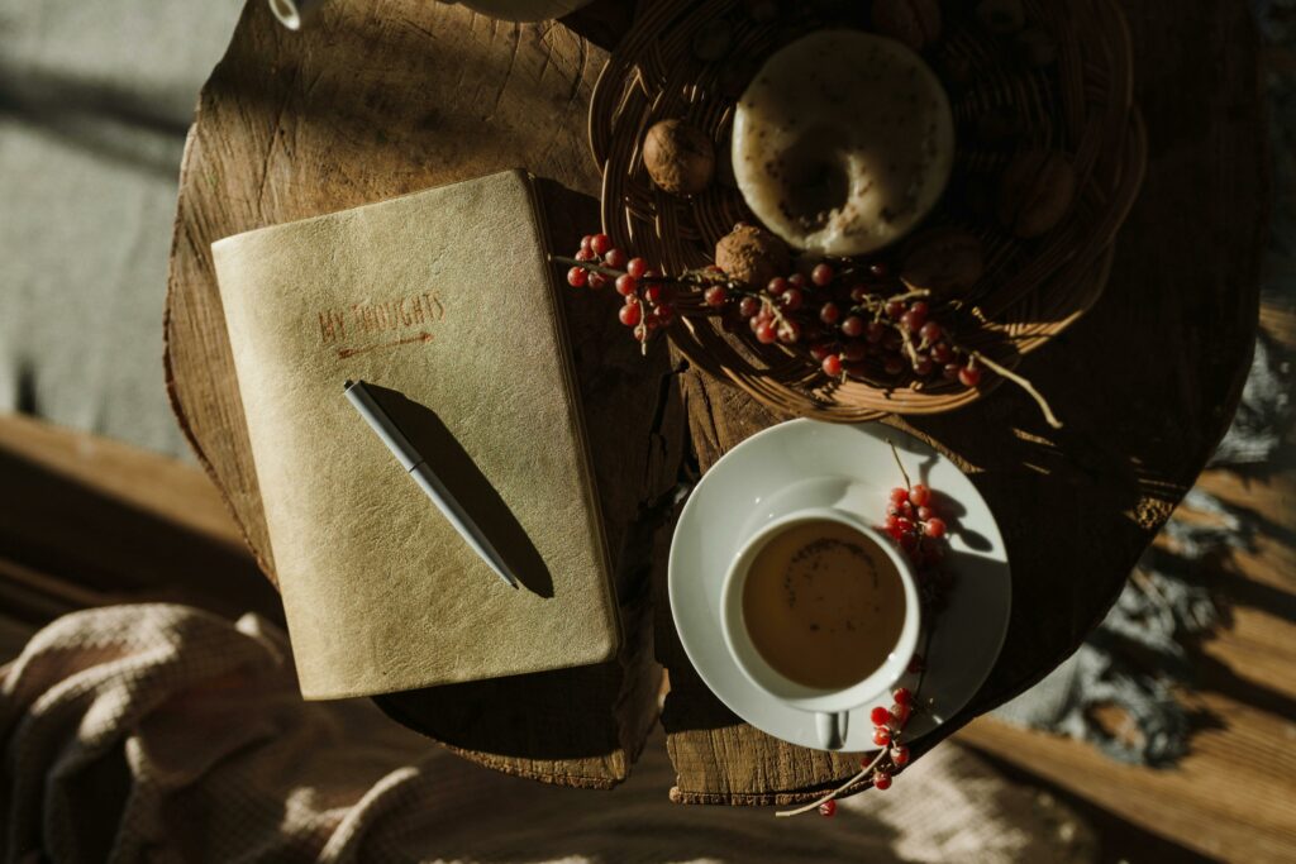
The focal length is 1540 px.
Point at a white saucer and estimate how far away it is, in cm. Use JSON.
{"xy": [853, 490], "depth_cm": 70.3}
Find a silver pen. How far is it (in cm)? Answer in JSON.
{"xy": [425, 478], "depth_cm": 73.1}
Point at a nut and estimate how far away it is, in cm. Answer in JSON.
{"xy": [1035, 192], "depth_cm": 62.2}
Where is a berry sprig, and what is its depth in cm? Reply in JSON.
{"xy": [804, 319], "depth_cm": 66.3}
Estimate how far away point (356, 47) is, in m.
0.771
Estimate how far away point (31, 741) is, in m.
0.845
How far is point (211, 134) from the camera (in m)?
0.799
